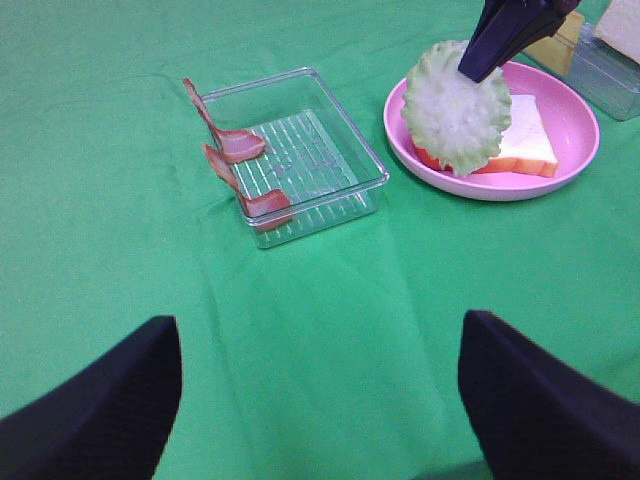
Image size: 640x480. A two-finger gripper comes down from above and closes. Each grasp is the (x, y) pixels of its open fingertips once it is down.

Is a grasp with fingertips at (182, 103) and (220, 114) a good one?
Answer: Yes

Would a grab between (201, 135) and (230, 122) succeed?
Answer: No

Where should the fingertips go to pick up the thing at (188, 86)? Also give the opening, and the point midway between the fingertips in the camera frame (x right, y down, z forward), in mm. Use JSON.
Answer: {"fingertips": [[186, 119], [213, 105]], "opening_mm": 31, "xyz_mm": [-114, -102, 479]}

